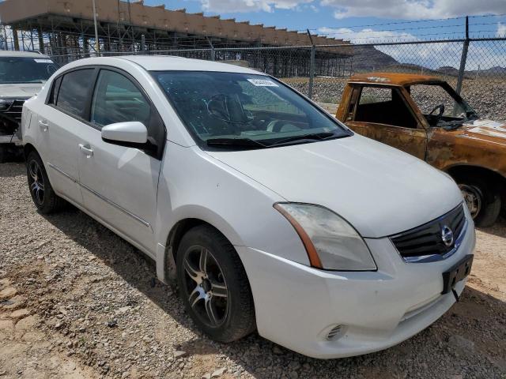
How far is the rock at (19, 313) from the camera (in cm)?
279.1
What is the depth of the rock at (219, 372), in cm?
228.1
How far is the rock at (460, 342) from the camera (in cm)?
257.0
